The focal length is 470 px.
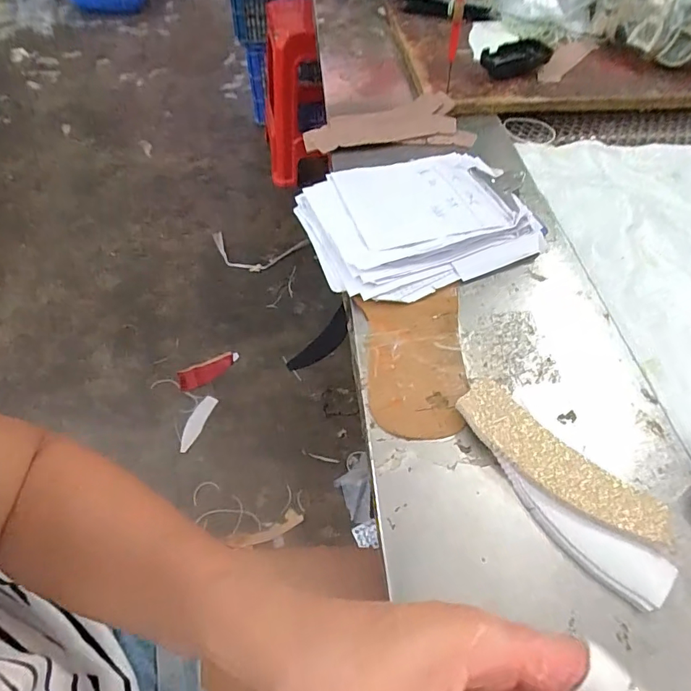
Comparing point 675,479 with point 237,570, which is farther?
point 675,479

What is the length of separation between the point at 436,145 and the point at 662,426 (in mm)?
412

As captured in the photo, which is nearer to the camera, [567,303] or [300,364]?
[567,303]

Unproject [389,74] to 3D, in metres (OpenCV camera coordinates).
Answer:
(0.078, -0.481, 0.827)

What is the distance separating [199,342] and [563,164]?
39.59 inches

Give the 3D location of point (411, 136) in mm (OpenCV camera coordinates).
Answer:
(84, -266, 595)

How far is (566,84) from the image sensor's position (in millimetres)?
661

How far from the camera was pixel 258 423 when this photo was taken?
3.811 feet

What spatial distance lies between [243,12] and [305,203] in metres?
1.640

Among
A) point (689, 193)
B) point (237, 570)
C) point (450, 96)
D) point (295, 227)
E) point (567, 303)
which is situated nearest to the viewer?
point (237, 570)

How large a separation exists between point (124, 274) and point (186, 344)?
0.420m

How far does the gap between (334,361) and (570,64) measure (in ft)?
2.650

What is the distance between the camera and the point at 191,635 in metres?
0.209

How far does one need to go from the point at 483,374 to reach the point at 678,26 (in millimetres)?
648

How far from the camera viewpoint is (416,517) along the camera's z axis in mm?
312

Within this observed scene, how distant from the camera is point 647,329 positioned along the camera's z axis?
1.412 ft

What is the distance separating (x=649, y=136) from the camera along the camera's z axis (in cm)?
65.1

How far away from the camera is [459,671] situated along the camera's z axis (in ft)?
0.523

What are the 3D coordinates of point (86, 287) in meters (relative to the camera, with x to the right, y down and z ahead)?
(-0.783, -0.175, 1.409)

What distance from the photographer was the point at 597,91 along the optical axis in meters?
0.656

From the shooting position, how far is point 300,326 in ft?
4.421

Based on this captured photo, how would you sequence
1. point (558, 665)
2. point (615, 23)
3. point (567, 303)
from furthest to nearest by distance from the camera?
1. point (615, 23)
2. point (567, 303)
3. point (558, 665)

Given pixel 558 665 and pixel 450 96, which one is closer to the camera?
pixel 558 665
